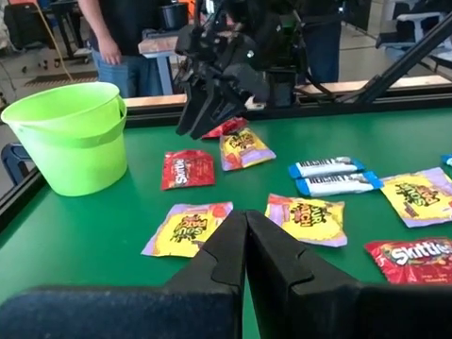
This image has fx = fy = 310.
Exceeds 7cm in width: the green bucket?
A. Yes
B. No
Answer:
A
